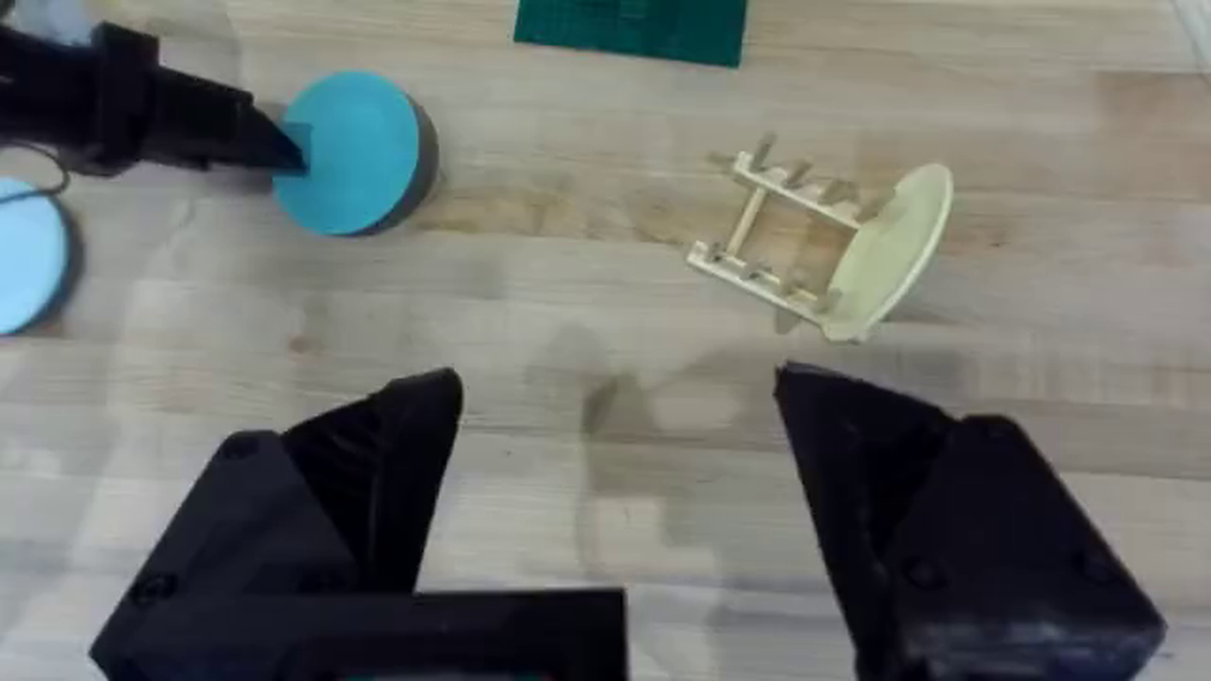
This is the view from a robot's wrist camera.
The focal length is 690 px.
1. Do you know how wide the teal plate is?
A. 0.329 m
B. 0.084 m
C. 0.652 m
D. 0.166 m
B
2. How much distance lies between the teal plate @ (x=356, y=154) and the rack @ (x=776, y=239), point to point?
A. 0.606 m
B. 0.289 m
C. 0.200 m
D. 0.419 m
B
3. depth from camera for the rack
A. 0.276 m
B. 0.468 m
B
